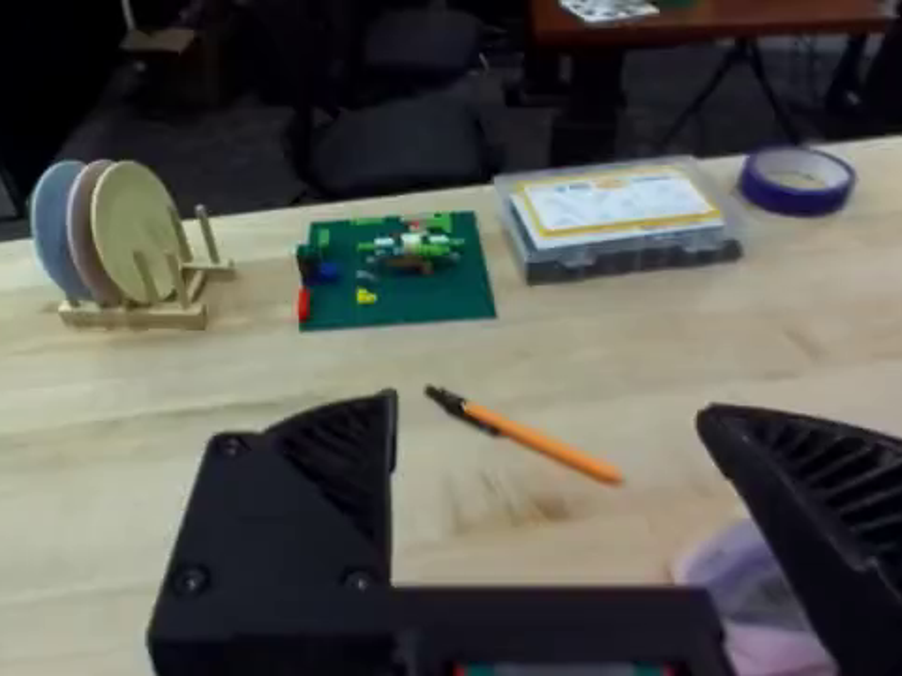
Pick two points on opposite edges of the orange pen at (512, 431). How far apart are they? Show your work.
Actual size: about 13.6 cm
Edge pixels: (426, 393), (620, 478)
Size in pixels = sqrt((620 - 426)^2 + (478 - 393)^2) = 212 px
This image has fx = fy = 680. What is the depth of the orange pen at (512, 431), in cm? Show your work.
Depth = focal length * actual size / size in pixels = 680 * 13.6 / 212 = 43.6 cm
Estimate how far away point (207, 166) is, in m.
2.164
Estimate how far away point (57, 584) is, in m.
0.392
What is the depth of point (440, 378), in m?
0.481
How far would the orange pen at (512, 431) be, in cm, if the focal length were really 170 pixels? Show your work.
Depth = focal length * actual size / size in pixels = 170 * 13.6 / 212 = 10.9 cm
